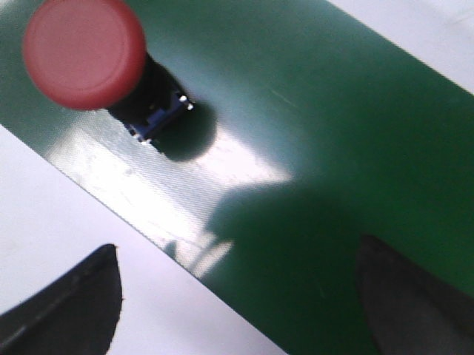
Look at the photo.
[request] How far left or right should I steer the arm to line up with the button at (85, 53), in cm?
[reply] 4.3 left
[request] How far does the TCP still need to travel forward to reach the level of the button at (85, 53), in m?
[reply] 0.007
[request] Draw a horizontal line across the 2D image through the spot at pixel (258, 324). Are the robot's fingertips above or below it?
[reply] above
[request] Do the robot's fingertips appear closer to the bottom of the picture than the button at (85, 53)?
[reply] yes
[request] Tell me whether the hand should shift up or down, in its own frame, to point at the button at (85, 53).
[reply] up
